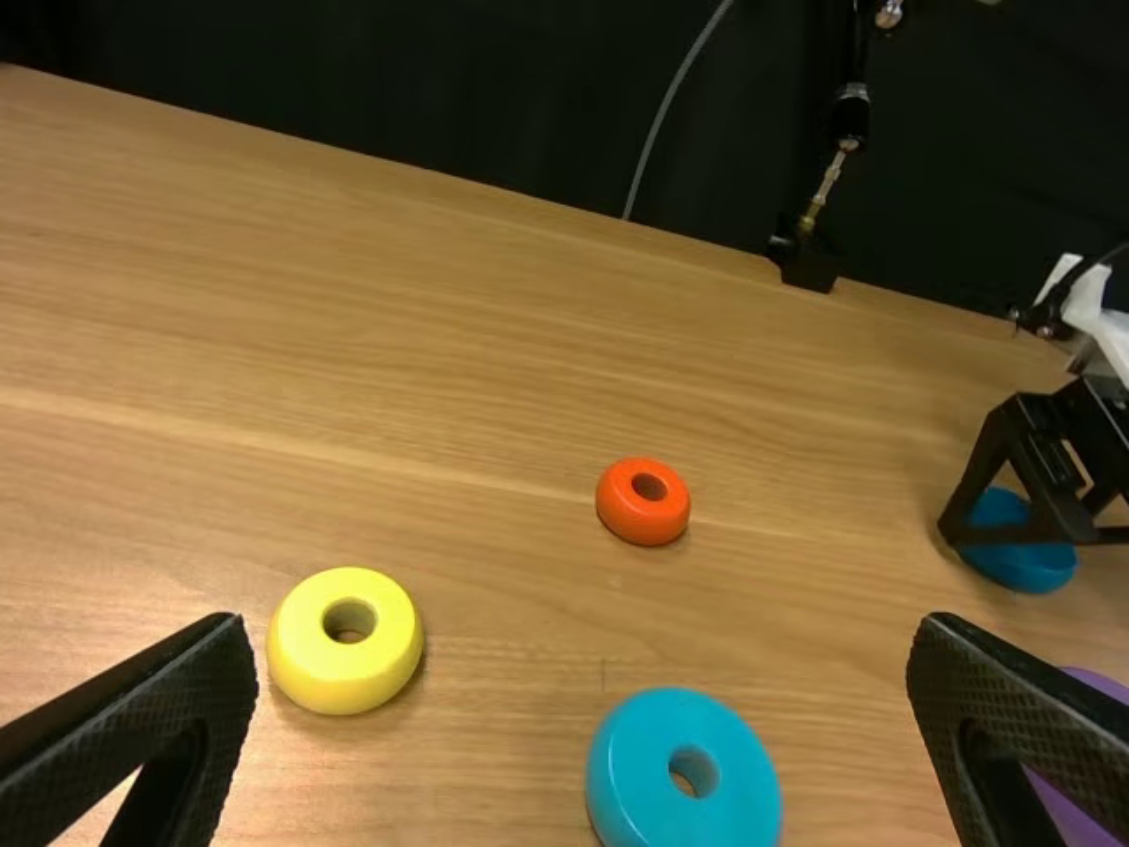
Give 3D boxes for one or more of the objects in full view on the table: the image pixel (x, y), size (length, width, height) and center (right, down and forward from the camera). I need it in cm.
- orange toy ring: [643, 500], [3.9, 3.6, 2.0], [3.2, 3.8, 31.1] cm

